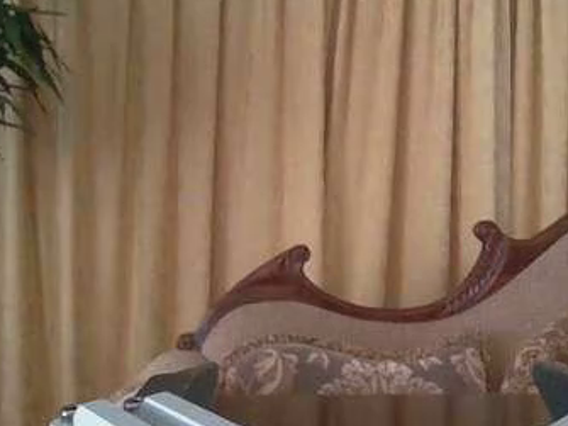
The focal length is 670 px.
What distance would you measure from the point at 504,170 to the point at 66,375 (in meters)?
1.77

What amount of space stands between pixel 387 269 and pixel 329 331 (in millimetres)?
687

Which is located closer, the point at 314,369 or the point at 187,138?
the point at 314,369

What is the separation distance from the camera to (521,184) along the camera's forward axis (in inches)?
98.56

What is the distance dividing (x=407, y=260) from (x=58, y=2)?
1577 millimetres

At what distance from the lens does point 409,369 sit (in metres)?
1.72

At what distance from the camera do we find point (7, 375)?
247.6 centimetres

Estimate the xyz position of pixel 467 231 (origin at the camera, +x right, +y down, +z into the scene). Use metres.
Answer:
(0.683, 0.069, 2.435)

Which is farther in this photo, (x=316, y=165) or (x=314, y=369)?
(x=316, y=165)

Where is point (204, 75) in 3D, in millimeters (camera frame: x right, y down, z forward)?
(-285, -502, 2489)

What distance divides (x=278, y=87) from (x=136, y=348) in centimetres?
110.2

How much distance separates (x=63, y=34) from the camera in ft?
8.14

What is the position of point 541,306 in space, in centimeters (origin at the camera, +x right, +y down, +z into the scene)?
(74.8, 27.0, 187.3)

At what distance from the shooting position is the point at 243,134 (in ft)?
8.21

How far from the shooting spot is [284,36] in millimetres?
2487

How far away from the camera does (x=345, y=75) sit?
2498 millimetres

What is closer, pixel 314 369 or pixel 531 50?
pixel 314 369

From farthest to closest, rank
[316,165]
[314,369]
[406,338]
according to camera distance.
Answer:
1. [316,165]
2. [406,338]
3. [314,369]

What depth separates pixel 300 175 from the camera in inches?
97.41

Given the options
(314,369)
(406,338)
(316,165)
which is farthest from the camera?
(316,165)

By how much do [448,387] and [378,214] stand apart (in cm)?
91.6

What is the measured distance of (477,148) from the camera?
244.4cm

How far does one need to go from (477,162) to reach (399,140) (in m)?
0.30
